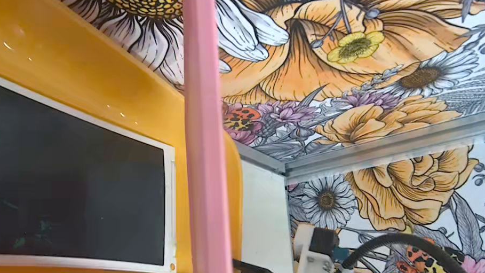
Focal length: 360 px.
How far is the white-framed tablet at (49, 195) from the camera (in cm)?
32.1
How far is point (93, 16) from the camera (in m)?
0.347
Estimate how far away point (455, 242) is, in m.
0.652
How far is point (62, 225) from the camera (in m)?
0.335
